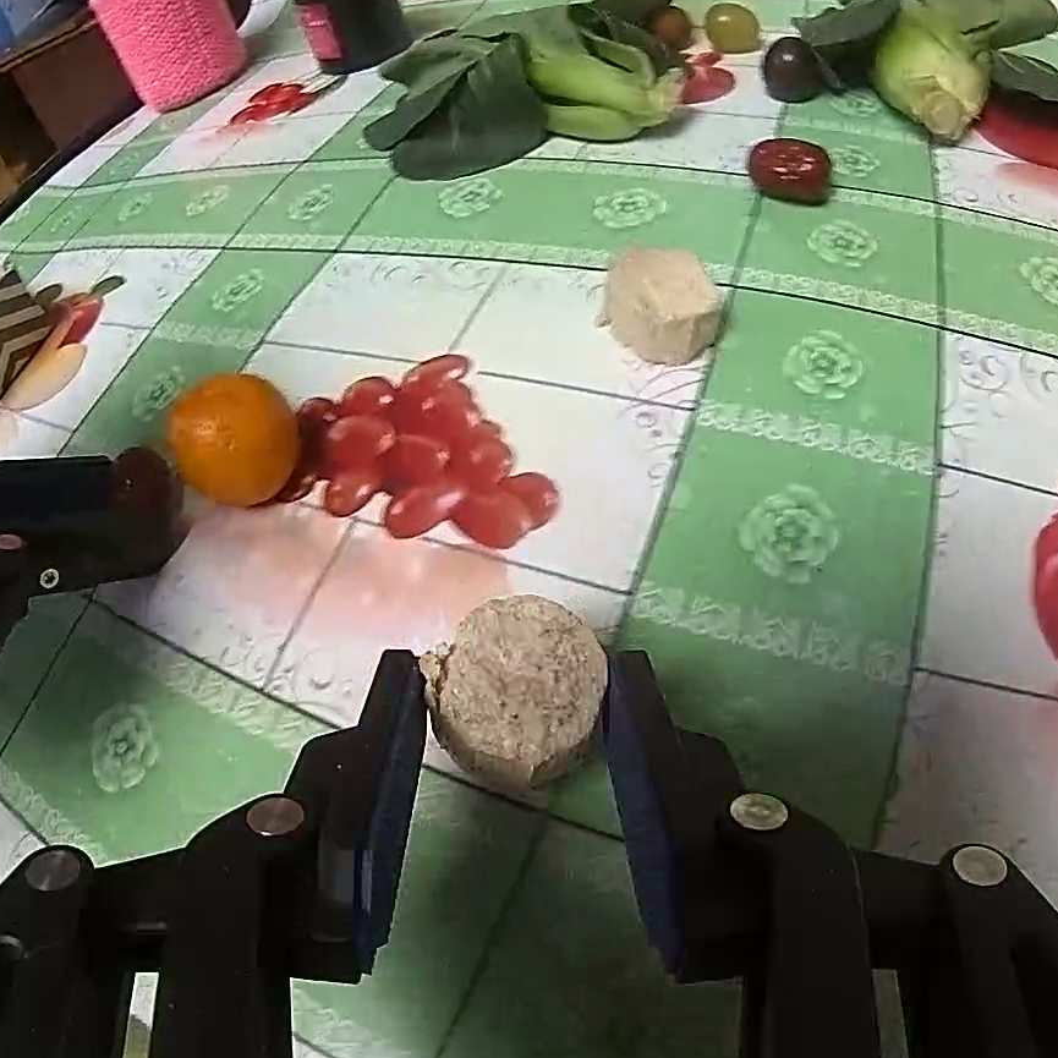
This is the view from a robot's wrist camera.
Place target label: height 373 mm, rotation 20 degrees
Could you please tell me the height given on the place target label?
373 mm

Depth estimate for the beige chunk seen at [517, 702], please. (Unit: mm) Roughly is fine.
110 mm.

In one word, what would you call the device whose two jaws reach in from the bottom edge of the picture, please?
Gripper

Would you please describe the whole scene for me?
A black gripper is holding a rough, beige-brown chunk above a table with a green and white patterned cloth printed with fruit and flowers. A round orange fruit and a paler chunk sit further away, with leafy green vegetables and some small, rounded items towards the back. Part of another black device comes in from the left.

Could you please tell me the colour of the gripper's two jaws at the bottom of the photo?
Black and dark blue

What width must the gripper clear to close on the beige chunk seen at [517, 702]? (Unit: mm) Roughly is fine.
30 mm.

